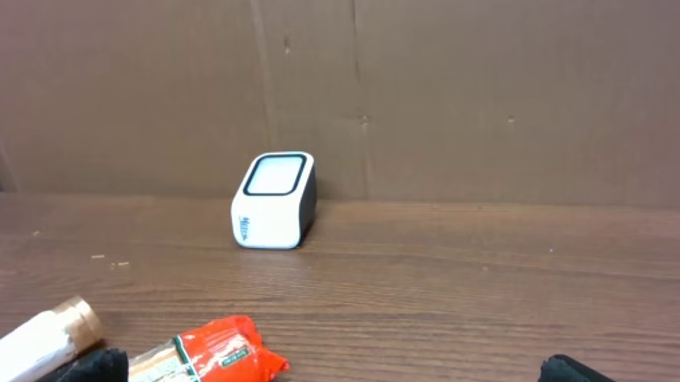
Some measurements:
1. The spaghetti bag at pixel (x=204, y=370) left or right of gripper?
Left
2. Direction check: does moving the spaghetti bag at pixel (x=204, y=370) to the white tube mean going left or right in the image?
Left
